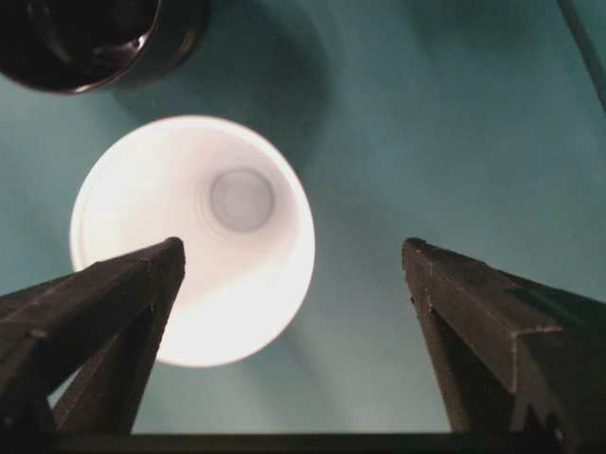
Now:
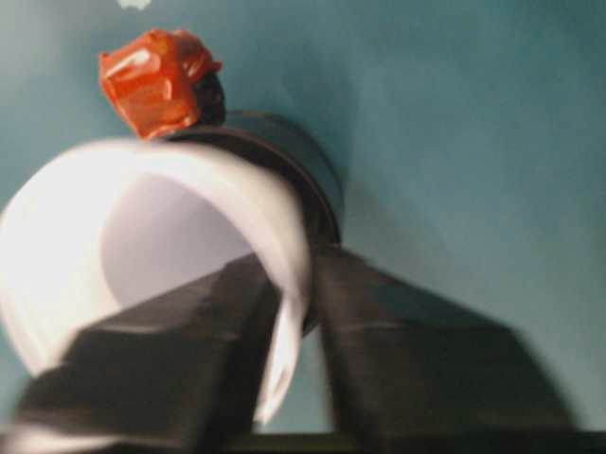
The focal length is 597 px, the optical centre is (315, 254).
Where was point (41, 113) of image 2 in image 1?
out of view
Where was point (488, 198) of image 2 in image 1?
out of view
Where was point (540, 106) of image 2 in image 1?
out of view
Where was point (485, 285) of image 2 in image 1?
[361, 66]
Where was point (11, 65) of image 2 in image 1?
out of view
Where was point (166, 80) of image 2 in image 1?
out of view
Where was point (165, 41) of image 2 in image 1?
out of view
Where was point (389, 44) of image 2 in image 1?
out of view
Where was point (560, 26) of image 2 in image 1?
out of view
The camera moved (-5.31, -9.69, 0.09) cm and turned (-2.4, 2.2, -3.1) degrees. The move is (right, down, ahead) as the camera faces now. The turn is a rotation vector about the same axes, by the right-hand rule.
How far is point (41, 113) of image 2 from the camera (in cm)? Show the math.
In image 1: out of view, so can't triangulate
Depth by eye ≈ 22.6 cm
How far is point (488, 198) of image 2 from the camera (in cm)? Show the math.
In image 1: out of view, so can't triangulate
Depth by eye ≈ 22.4 cm
